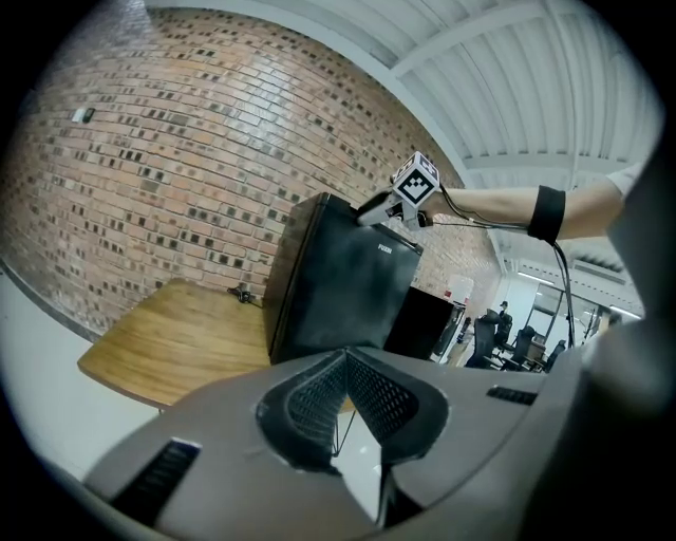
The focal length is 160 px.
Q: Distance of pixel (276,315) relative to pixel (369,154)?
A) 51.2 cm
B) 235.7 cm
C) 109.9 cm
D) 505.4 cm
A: C) 109.9 cm
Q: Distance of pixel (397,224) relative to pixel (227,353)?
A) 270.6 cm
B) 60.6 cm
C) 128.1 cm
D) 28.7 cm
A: C) 128.1 cm
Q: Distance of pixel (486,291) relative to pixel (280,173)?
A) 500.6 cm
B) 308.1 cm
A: A) 500.6 cm
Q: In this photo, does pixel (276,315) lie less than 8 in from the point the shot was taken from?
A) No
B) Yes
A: A) No
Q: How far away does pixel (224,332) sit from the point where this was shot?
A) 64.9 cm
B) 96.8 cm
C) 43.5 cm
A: C) 43.5 cm
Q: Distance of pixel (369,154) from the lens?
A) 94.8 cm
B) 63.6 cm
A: A) 94.8 cm
